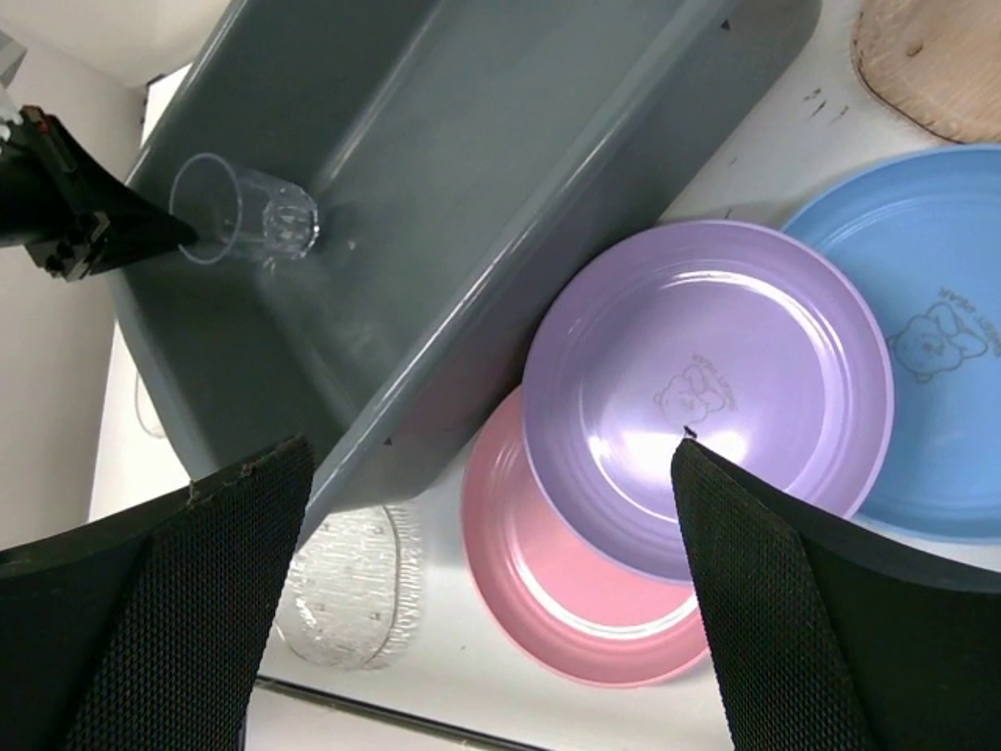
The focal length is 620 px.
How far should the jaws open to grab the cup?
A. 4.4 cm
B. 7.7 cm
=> B
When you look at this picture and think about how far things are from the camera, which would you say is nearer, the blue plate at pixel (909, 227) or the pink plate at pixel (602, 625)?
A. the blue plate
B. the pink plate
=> A
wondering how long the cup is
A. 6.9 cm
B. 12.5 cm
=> B
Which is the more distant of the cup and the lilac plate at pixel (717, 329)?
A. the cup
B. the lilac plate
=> A
